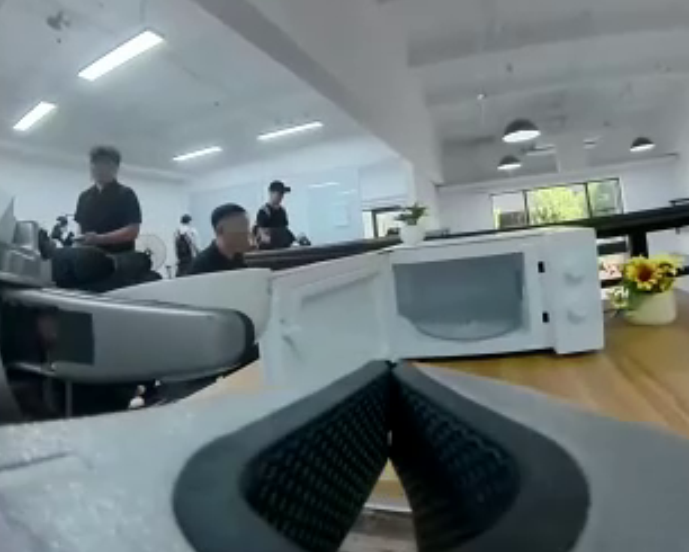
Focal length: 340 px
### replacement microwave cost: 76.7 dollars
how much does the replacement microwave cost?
the replacement microwave costs 76.7 dollars.

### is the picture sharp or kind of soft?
kind of soft and a bit blurry

### Tell me if the surface at (451, 248) is nearer to the camera than 1 meter.
Yes

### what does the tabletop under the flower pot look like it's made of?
wood or wood-look laminate

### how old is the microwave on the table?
i can't tell the microwave's age from a photo.

